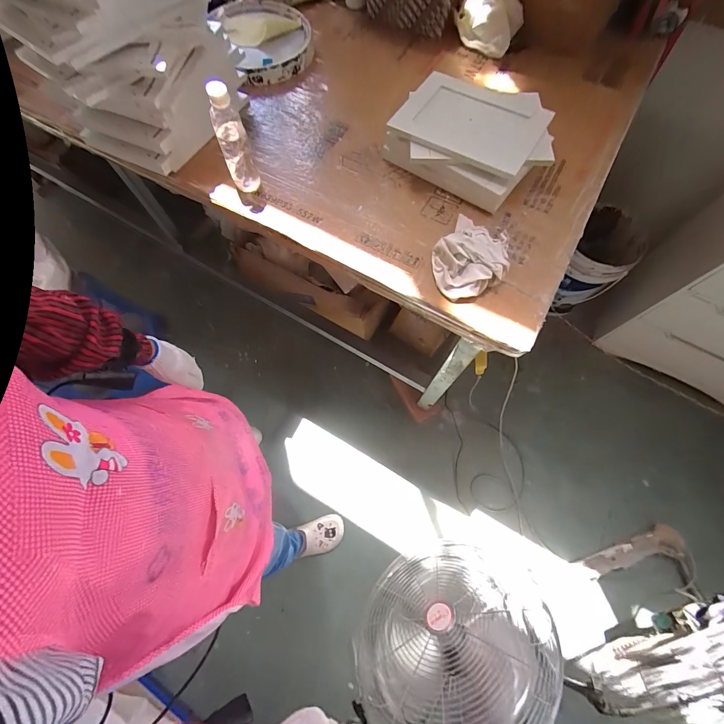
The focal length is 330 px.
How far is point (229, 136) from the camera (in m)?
0.577
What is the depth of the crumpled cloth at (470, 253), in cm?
61.9
